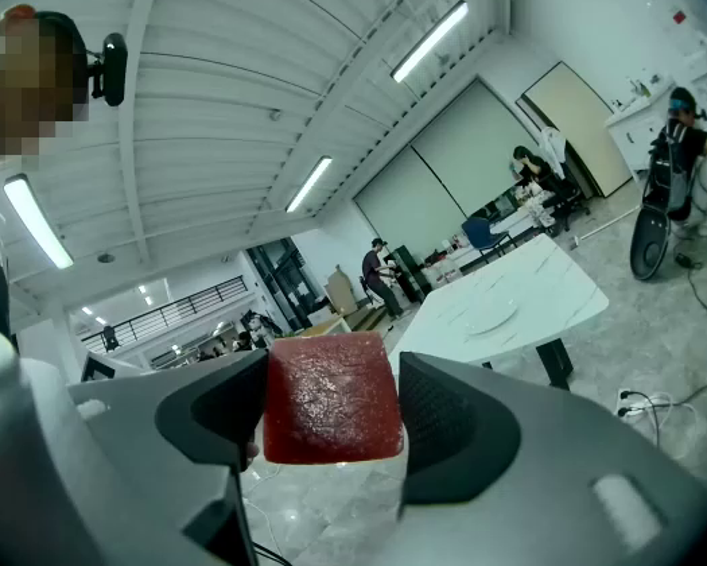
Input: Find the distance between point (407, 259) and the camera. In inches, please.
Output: 150.8 in
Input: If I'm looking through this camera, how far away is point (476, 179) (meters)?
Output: 3.217 m
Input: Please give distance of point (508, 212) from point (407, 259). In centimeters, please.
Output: 214.4 cm
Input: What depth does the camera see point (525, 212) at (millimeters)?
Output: 2800 mm
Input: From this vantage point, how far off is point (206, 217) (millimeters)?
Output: 2493 mm
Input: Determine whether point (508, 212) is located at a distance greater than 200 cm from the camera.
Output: yes
